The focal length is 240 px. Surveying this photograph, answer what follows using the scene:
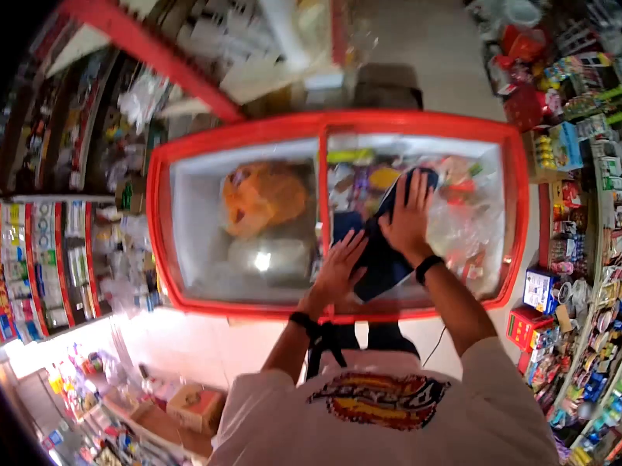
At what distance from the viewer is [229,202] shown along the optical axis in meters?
0.808

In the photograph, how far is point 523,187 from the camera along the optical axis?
1.550ft

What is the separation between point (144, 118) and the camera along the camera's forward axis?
46.7cm

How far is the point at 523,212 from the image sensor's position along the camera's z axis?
48.7 centimetres

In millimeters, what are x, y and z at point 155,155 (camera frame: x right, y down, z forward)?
(-549, -267, 674)

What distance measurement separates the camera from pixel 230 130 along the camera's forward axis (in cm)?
81.2

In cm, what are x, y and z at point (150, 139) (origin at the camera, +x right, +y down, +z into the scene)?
(-120.4, -67.9, 136.5)

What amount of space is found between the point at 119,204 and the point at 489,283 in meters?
2.198

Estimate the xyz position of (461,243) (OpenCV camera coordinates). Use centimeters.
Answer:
(45.5, 2.9, 62.1)

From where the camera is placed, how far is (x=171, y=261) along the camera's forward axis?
0.725m

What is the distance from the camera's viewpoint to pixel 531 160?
96.5cm

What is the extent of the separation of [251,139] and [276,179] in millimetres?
192

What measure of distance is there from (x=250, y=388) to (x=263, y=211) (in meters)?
0.541

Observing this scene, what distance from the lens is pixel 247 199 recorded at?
764mm

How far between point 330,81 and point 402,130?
1.227ft

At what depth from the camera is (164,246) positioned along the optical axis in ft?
2.306

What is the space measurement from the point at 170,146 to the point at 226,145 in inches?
8.56
